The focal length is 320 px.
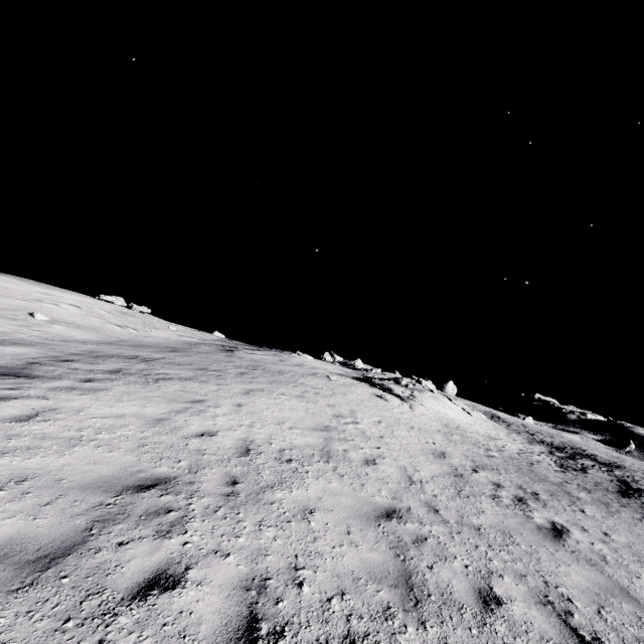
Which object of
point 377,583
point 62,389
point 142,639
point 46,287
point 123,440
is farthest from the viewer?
point 46,287

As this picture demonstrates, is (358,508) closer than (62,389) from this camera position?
Yes

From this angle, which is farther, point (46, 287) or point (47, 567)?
point (46, 287)

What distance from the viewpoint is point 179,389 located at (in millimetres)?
9898

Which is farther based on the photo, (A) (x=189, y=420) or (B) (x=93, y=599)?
(A) (x=189, y=420)

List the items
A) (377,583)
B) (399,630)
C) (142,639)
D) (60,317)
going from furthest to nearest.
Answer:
(60,317) → (377,583) → (399,630) → (142,639)

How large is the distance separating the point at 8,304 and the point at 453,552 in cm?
1875

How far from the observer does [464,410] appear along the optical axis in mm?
22219

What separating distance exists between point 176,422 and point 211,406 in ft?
5.20

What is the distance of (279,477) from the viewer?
247 inches

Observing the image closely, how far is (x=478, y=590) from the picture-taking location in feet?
14.6

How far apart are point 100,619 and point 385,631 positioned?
2.77m

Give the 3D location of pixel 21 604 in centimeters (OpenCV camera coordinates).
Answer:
(-261, 245, 279)

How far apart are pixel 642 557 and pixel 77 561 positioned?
1022 centimetres

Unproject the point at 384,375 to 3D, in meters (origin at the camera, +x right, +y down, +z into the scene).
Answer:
(9.34, 8.00, 47.84)

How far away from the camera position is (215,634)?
2.92 meters

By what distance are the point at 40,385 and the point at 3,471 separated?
401 cm

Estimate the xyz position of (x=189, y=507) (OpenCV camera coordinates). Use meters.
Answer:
(-1.92, 2.69, 4.67)

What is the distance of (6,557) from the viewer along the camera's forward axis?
10.5 feet

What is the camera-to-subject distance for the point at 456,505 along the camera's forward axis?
7125 millimetres

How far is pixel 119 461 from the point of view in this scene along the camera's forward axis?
5.43 meters

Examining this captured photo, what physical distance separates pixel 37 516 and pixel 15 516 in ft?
0.68

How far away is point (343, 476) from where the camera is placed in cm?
714
